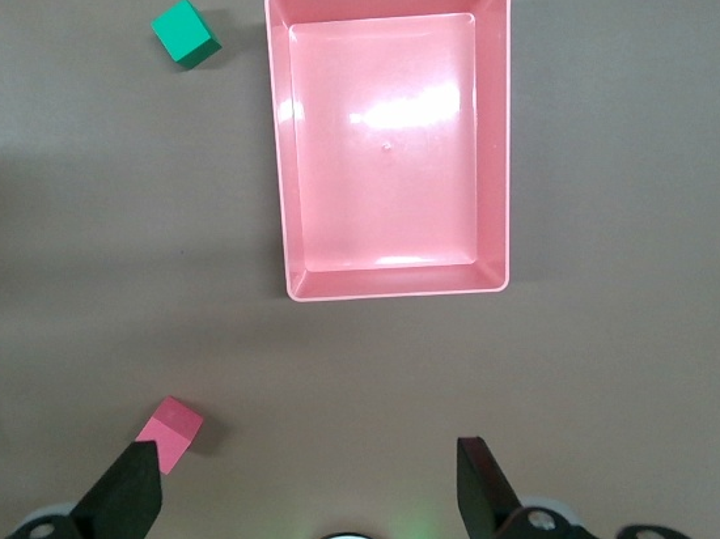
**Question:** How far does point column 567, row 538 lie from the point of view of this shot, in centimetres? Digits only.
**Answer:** 10.1

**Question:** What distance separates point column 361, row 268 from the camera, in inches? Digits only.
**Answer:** 25.4

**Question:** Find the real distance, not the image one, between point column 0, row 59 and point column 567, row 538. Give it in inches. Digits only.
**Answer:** 28.9

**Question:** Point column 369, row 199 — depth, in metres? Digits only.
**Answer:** 0.626

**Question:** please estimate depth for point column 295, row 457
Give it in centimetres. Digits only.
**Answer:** 70.4

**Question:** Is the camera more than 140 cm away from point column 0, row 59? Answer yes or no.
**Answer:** No

